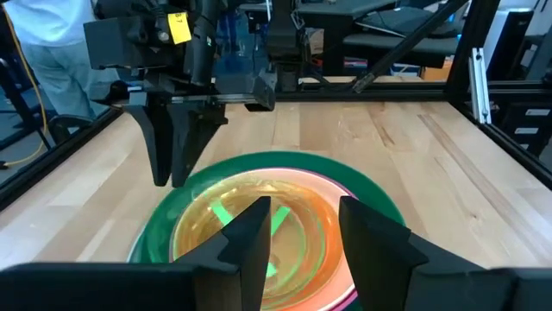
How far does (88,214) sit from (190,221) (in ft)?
0.508

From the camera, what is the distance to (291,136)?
0.473 metres

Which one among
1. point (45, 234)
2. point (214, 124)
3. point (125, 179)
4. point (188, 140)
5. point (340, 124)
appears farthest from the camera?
point (340, 124)

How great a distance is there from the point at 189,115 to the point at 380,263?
7.64 inches

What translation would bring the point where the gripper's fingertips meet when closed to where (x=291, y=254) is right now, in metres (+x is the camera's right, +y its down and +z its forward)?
(0.002, 0.068, 0.144)

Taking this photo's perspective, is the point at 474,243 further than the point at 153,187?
No

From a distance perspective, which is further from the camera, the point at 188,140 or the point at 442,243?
the point at 442,243

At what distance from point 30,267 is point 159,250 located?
0.781ft

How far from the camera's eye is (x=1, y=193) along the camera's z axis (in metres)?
0.347

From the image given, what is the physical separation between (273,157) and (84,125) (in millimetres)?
378

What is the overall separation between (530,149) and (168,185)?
2.488ft

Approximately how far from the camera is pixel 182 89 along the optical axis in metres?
0.220

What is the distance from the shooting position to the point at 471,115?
519 mm

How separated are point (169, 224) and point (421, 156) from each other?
35.4 centimetres

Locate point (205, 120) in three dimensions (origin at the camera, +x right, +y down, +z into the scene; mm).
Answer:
(-65, -34, 250)

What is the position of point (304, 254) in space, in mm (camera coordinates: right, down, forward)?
(24, 86, 250)

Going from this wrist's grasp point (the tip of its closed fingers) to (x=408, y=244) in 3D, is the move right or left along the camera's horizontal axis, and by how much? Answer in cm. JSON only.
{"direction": "right", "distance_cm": 2.1}

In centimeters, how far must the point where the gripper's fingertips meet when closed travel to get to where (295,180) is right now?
20.2

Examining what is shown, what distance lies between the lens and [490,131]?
467 millimetres

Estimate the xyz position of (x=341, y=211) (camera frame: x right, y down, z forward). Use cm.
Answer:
(2.3, 1.9, 10.3)

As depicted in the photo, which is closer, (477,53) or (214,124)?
(214,124)

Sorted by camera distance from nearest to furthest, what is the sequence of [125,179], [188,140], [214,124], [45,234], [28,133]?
[188,140]
[214,124]
[45,234]
[125,179]
[28,133]

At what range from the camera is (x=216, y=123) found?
0.269m

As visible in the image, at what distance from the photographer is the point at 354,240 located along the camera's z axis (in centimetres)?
8.9

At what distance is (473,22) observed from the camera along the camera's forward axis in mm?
497

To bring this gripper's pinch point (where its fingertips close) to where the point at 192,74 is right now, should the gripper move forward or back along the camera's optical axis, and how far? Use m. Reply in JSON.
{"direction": "forward", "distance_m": 0.108}

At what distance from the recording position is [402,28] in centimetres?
79.9
